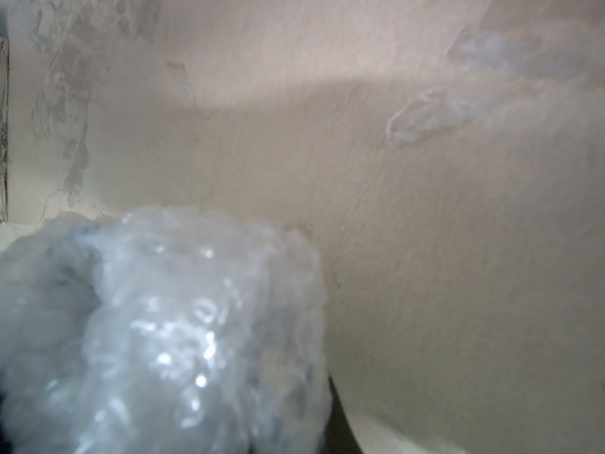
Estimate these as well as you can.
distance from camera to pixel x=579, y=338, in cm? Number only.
7.3

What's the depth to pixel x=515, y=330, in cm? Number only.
7.9

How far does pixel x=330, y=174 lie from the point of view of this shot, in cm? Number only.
10.3

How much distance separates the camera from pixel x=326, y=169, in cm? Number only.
10.4

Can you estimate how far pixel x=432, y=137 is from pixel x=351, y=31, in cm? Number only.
4.9

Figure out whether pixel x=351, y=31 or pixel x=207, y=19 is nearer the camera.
pixel x=351, y=31

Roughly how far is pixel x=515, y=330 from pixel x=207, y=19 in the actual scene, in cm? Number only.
17.9

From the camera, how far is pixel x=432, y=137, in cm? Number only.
8.6

